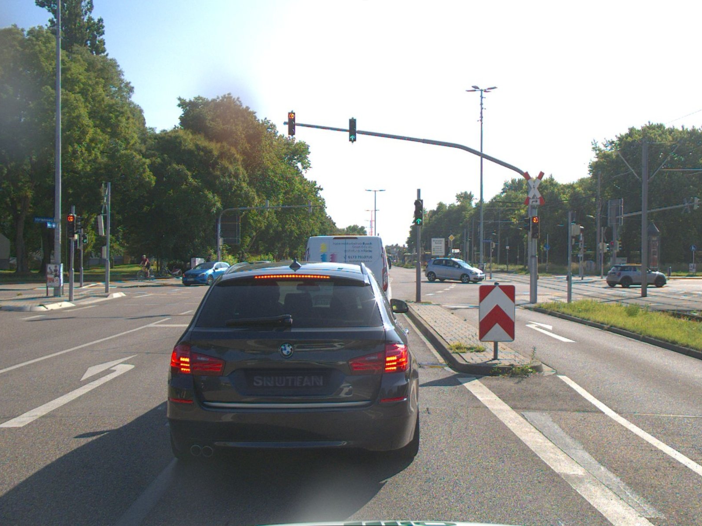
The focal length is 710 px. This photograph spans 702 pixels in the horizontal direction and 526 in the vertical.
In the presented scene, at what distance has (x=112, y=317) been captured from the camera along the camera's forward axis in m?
20.0

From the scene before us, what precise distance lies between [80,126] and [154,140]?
38.8 ft

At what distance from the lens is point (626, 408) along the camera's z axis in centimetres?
753

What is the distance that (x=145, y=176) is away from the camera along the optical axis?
52.8 metres

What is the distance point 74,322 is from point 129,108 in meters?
44.8

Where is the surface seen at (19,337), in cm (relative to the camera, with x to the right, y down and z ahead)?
(-686, 147, 1478)

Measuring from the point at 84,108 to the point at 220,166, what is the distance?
11.7 m

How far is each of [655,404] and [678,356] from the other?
4.53m

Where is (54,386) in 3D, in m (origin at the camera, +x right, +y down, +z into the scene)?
(-3.67, 1.46, 8.85)

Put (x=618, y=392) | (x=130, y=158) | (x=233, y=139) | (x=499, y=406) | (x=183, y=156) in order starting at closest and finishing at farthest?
(x=499, y=406) → (x=618, y=392) → (x=130, y=158) → (x=183, y=156) → (x=233, y=139)

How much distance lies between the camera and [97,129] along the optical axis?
55.9 meters

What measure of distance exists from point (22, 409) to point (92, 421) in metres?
1.04

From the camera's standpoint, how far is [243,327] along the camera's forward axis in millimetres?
4585

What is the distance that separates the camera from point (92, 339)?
1418 cm

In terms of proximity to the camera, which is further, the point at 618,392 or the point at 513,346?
the point at 513,346

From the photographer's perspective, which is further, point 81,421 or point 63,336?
point 63,336

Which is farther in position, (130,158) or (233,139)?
(233,139)

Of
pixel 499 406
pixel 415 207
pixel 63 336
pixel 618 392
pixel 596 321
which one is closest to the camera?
pixel 499 406

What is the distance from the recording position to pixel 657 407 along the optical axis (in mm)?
7573

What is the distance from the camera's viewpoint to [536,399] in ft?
25.6

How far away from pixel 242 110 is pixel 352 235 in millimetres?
55616

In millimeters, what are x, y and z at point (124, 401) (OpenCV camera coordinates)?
(-2450, 1428, 7706)

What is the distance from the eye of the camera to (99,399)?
7882mm
